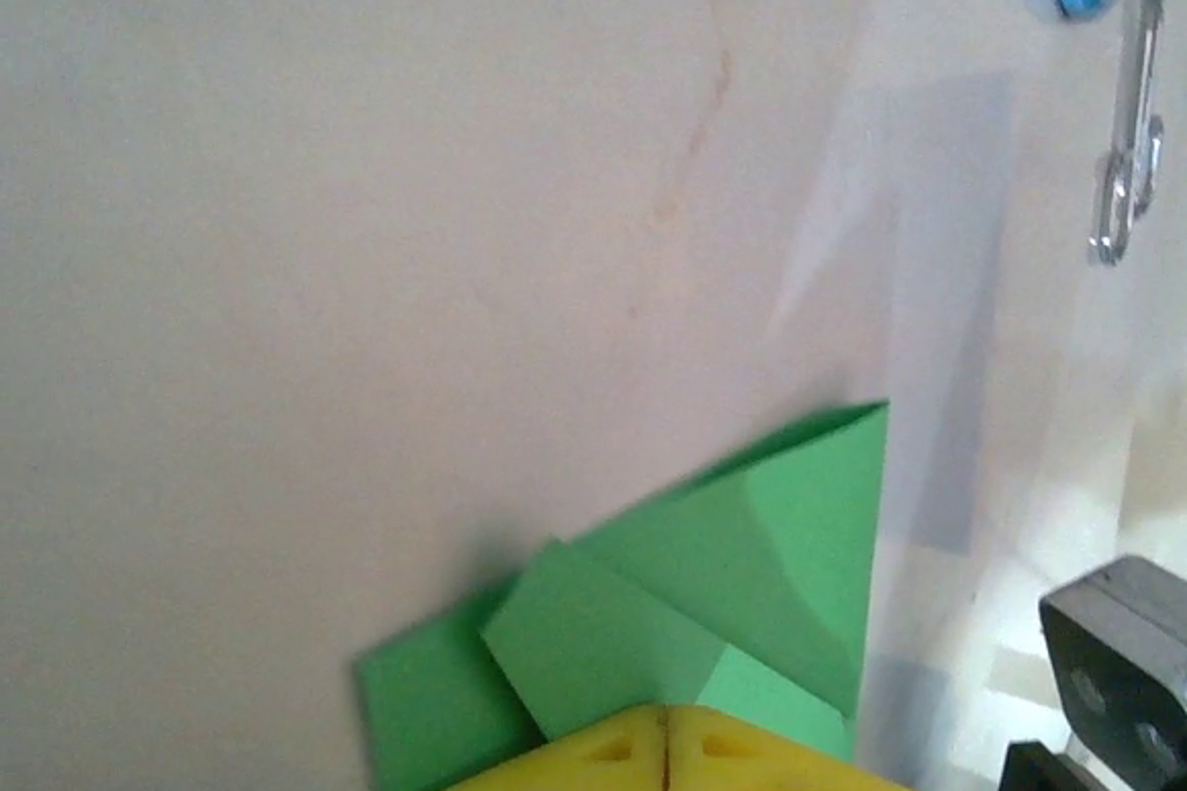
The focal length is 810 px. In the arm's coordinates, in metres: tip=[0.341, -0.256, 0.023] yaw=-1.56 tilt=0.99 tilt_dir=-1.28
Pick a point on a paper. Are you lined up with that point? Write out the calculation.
Paper: at (705, 561)
Where the gripper would land if lowered straight down: (617, 728)
Gap right in the image ≈ 0.013 m
Gap up in the image ≈ 0.018 m
Image right, in the arm's axes = (cos(yaw), sin(yaw)) = (cos(-1.56), sin(-1.56)) = (0.011, -1.000)
Image up, in the arm's axes = (-sin(yaw), cos(yaw)) = (1.000, 0.011)
Move = gap right × image right + gap up × image up = 0.013 × (0.011, -1.000) + 0.018 × (1.000, 0.011) = (0.018, -0.013) m
Target = tip + move = (0.341, -0.256) + (0.018, -0.013) = (0.359, -0.269) m
Length of the move = √(0.018² + (-0.013)²) = 0.022 m
Lined up (within 0.02 m)? 0.022 ≥ 0.02, so no
